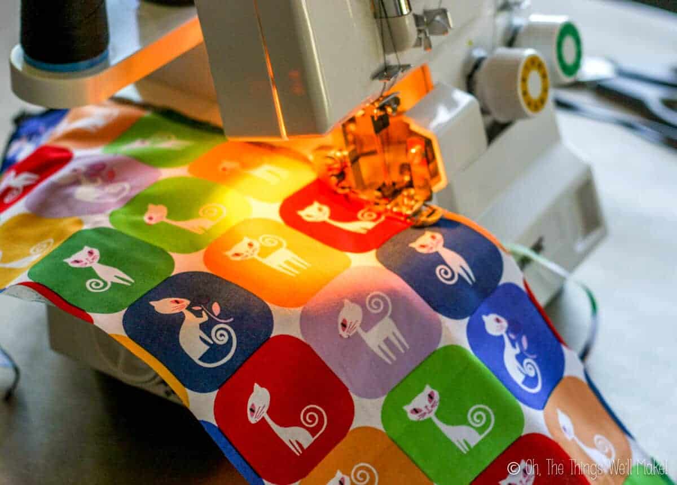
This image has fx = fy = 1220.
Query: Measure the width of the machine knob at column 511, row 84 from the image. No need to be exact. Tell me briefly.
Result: Somewhere near 27mm.
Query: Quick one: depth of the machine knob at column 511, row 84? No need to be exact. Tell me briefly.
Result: Roughly 441mm.
